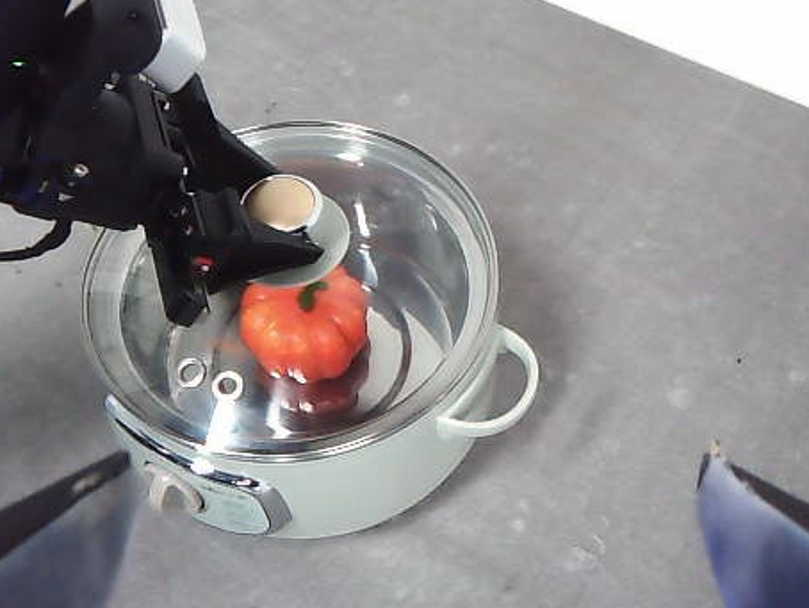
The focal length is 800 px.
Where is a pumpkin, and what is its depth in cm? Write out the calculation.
Pixel: (303, 325)
Opposite edges: (244, 345), (367, 318)
Apparent size = sqrt((367 - 244)**2 + (345 - 318)**2) = 126 px
Physical size ~ 8.0 cm
Depth = focal length * physical size / apparent size = 800 * 8.0 / 126 = 50.8 cm
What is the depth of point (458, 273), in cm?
49.6
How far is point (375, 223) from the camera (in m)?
0.54
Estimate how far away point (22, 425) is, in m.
0.56
